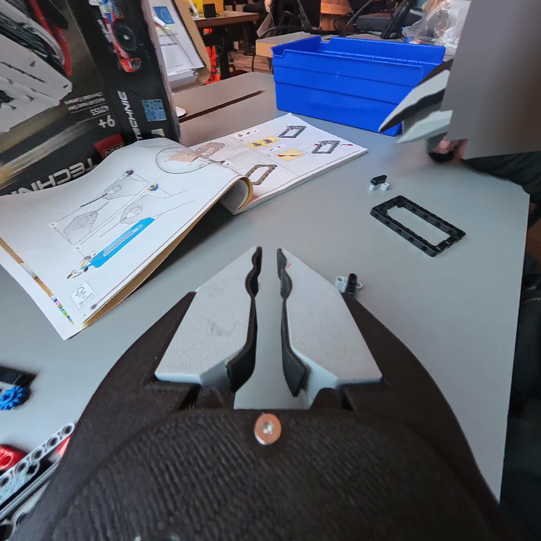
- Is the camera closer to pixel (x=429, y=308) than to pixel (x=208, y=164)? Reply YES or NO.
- YES
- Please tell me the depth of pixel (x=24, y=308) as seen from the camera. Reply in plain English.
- Measured from the camera, pixel (x=24, y=308) is 19.7 cm away.
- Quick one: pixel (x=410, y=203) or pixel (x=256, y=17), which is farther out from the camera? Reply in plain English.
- Of pixel (x=256, y=17) and pixel (x=410, y=203), the more distant from the viewpoint is pixel (x=256, y=17).
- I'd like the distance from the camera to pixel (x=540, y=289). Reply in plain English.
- The camera is separated from pixel (x=540, y=289) by 21.5 cm.
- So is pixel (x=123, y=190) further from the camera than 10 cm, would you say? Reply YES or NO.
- YES
